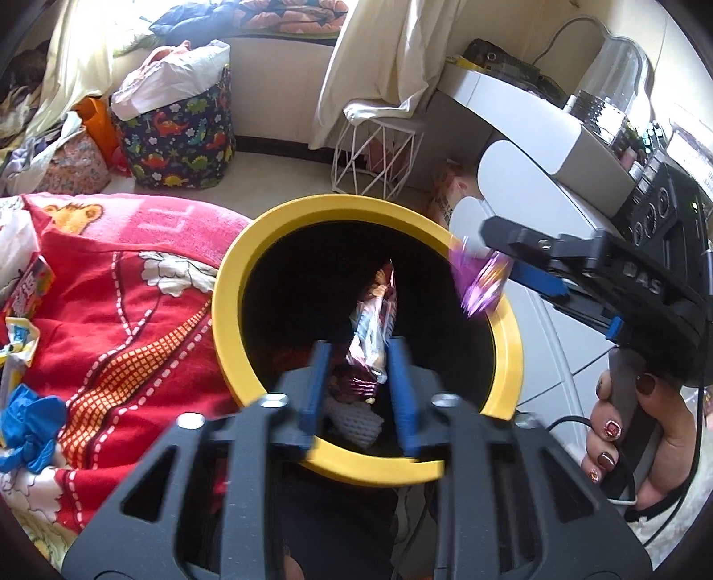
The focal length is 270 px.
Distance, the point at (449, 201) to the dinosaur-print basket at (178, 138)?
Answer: 108.2 centimeters
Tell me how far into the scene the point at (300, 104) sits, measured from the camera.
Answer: 110.0 centimeters
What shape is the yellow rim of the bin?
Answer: Round, like a ring
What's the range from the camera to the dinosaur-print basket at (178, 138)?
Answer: 76.1 centimeters
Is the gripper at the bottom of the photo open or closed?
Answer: Its jaws are partly open, with a gap between the blue-edged tips.
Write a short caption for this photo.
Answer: A gripper holds a shiny wrapper over a black and yellow bin in a cluttered bedroom.
